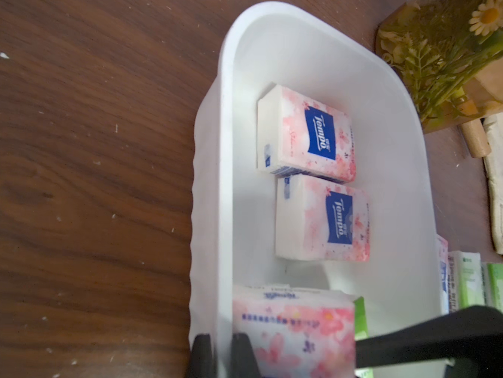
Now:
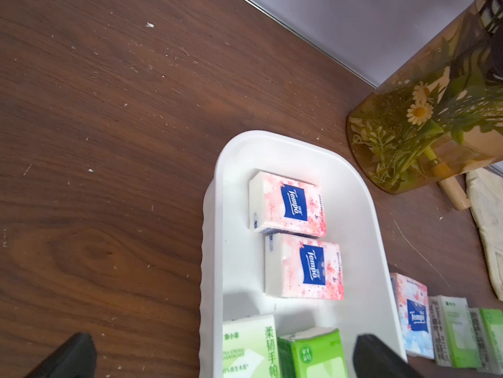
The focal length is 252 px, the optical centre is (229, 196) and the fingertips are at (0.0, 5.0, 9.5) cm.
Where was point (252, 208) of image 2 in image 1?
[263, 138]
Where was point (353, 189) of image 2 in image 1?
[398, 118]
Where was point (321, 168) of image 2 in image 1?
[360, 85]
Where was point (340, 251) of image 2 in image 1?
[370, 202]
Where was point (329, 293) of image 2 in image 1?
[355, 253]
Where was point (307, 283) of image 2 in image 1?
[332, 241]
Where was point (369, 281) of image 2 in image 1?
[403, 239]
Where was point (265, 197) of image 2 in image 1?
[284, 123]
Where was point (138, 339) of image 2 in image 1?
[102, 321]
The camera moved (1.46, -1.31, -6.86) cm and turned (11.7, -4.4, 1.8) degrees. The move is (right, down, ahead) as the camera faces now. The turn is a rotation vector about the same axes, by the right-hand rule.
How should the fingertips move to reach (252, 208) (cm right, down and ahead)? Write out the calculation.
Same point in image 1: (263, 138)
Lens distortion: small
With the camera's turn undone = (263, 138) rotated by (-11.7, 4.4, -1.8) degrees = (281, 189)
Shift in x = 281 - 252 = 29 px
Pixels from centre = 281 - 229 = 52 px
Depth = (focal length × move right - pixels from centre × move ahead) / shift = (252 × 1.46 - 52 × (-6.86)) / 29 = (367.92 - (-356.72)) / 29 = 724.64 / 29 = 25.0 cm
Right of the camera = (x - centre x) × depth / focal length = (252 - 229) × 25.0 / 252 = 2.3 cm
Down from the camera = (y - centre y) × depth / focal length = (208 - 196) × 25.0 / 252 = 1.2 cm
Offset = (right, down, depth) - fingertips = (2.3, 1.2, 25.0) - (0.0, 5.0, 9.5) = (2.3, -3.8, 15.5) cm
Between the fingers? no
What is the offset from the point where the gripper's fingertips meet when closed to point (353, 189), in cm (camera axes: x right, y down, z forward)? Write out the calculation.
Same point in image 1: (398, 118)
Lens distortion: small
With the camera's turn undone = (398, 118) rotated by (-11.7, 4.4, -1.8) degrees = (417, 164)
Shift in x = 417 - 353 = 64 px
Pixels from centre = 417 - 229 = 188 px
Depth = (focal length × move right - pixels from centre × move ahead) / shift = (252 × 1.46 - 188 × (-6.86)) / 64 = (367.92 - (-1289.68)) / 64 = 1657.6 / 64 = 25.9 cm
Right of the camera = (x - centre x) × depth / focal length = (353 - 229) × 25.9 / 252 = 12.7 cm
Down from the camera = (y - centre y) × depth / focal length = (189 - 196) × 25.9 / 252 = -0.7 cm
Offset = (right, down, depth) - fingertips = (12.7, -0.7, 25.9) - (0.0, 5.0, 9.5) = (12.7, -5.7, 16.4) cm
Between the fingers? no
